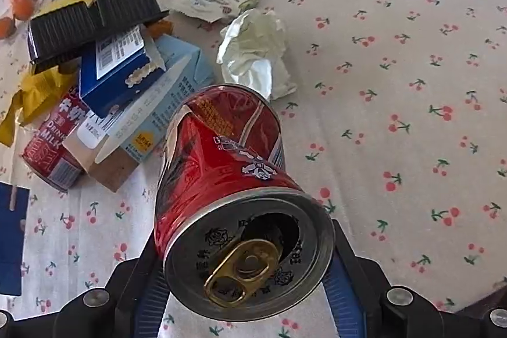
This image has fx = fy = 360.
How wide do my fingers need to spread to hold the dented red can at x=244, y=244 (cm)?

4.2 cm wide.

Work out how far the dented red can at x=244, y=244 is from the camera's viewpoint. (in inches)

Depth: 3.8 in.

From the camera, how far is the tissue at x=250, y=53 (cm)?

Estimated at 21.6 cm.

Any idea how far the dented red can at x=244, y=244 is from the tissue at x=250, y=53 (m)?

Around 0.145 m.

